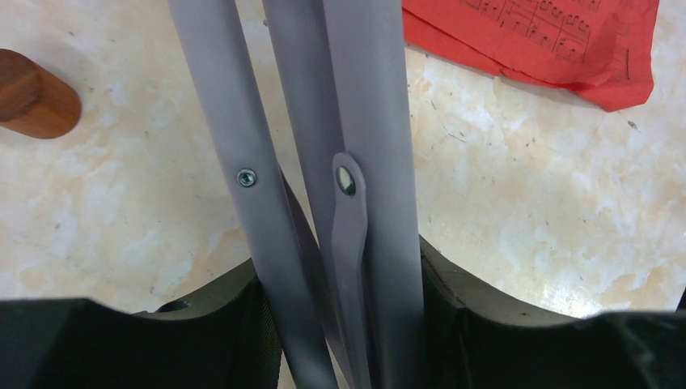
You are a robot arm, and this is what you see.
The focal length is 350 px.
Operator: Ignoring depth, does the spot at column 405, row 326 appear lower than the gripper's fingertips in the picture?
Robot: yes
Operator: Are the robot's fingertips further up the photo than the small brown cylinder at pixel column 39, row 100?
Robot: no
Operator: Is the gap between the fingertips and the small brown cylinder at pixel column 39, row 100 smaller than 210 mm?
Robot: yes
